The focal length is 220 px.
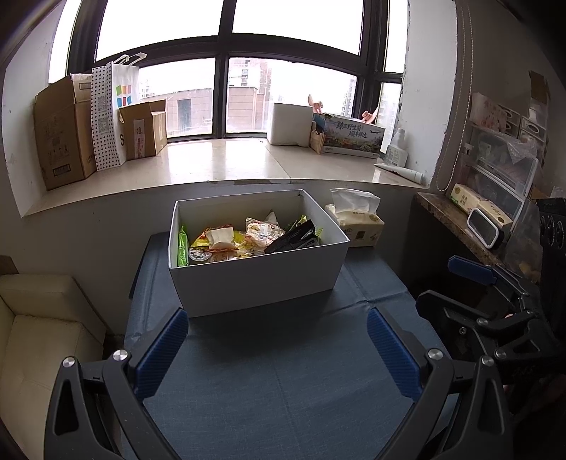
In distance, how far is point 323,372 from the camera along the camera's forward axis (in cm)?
28.7

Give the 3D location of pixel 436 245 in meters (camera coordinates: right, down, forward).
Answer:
(0.799, -0.001, 0.896)

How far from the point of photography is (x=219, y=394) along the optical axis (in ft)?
0.805

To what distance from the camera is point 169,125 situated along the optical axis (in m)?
0.814

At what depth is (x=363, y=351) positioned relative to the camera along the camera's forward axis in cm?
31.7

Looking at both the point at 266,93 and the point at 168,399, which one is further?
the point at 266,93

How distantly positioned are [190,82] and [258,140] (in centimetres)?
44.4

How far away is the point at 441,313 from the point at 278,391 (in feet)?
0.821

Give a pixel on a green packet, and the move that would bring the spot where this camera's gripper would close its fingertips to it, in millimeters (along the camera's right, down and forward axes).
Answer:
[182,247], offset (-176, -30, 239)

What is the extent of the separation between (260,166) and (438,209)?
0.577 m

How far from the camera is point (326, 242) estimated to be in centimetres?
42.5

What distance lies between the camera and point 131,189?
0.433 meters

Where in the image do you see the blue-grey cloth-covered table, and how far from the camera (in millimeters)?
[283,382], 271 millimeters

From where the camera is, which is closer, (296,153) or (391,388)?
(391,388)

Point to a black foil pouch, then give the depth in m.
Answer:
[295, 237], 0.340 m

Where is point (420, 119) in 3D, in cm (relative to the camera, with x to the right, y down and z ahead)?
(55.5, -49.5, 61.8)

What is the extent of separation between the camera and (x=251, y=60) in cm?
72.0

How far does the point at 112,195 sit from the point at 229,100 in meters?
0.705

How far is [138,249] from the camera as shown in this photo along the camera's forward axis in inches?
20.75

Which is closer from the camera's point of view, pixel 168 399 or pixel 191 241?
pixel 168 399
